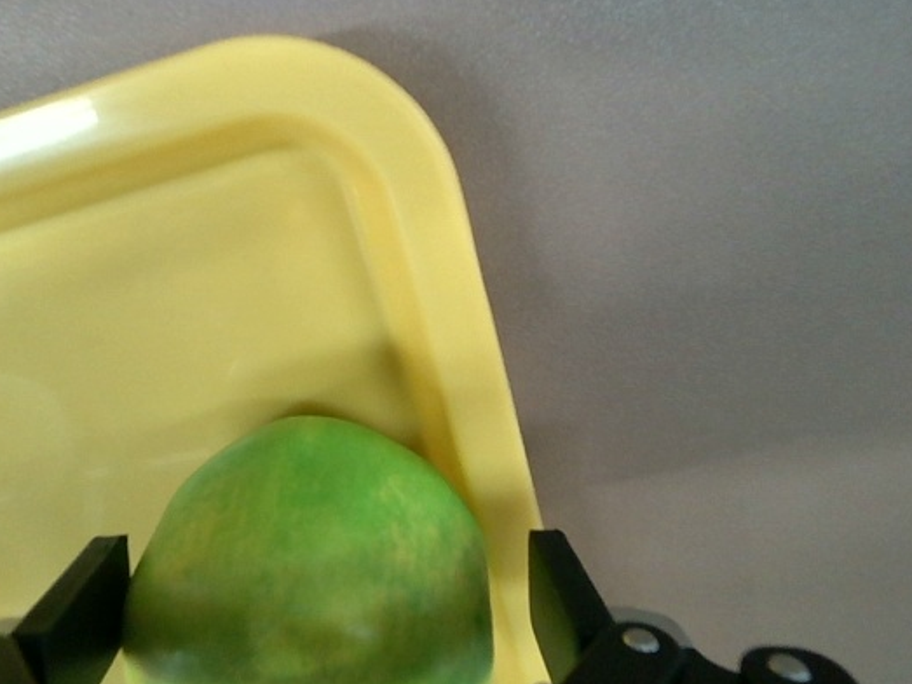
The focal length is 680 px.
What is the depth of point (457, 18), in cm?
14.4
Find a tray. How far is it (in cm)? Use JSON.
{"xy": [79, 287], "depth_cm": 15.7}
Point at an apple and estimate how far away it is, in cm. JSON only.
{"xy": [311, 574], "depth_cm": 11.9}
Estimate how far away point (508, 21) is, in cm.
14.4
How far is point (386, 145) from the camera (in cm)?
12.0
